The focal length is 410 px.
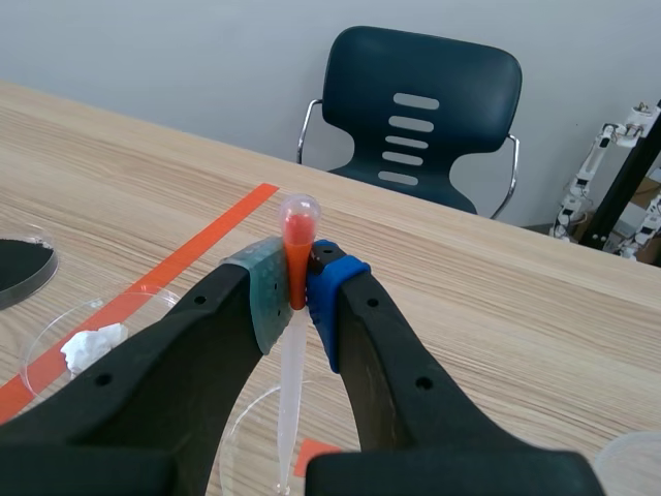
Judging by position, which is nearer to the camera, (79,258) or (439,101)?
(79,258)

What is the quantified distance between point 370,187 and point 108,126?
0.33 m

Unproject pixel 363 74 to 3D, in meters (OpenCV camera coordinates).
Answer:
(0.060, -0.395, 0.930)

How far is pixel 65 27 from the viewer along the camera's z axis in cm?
83.4

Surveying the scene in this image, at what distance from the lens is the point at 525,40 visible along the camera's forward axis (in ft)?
3.76

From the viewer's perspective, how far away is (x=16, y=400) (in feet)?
0.69

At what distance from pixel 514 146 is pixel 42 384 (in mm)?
972

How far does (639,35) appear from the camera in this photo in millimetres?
1204

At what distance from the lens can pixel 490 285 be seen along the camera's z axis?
13.25 inches

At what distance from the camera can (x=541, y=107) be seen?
1.30m

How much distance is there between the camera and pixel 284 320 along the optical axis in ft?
0.38

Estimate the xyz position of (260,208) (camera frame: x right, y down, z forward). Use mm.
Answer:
(-73, -36, 386)

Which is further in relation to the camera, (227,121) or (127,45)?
(227,121)

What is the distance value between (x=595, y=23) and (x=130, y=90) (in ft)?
4.21

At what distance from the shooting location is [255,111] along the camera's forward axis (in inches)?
41.00

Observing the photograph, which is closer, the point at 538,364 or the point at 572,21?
the point at 538,364

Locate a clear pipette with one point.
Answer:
(291,398)

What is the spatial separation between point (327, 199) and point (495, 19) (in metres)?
0.99
